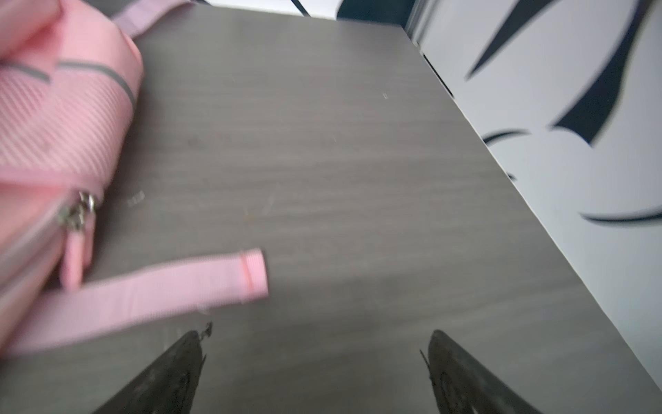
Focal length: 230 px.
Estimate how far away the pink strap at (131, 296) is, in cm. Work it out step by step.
True size ≈ 2.8 cm
Opposite edges: (126, 274), (138, 323)
Apparent size = √((138 - 126)² + (323 - 274)²) = 50 px
Distance from the camera = focal length · true size / apparent size = 230 · 2.8 / 50 = 12.9 cm
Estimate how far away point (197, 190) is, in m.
0.170
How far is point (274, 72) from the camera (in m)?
0.268
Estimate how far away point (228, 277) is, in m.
0.142
